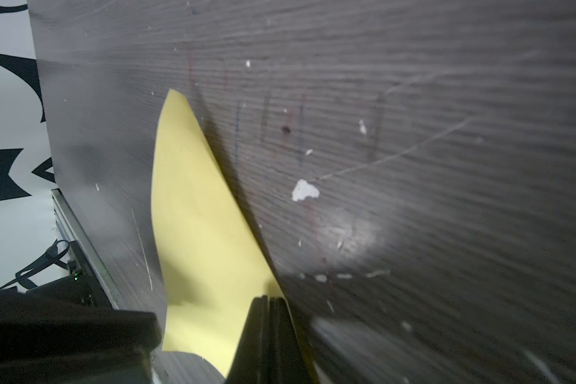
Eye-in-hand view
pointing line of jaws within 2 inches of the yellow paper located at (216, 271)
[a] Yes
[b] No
[a]

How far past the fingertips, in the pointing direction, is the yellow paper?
0.8 inches

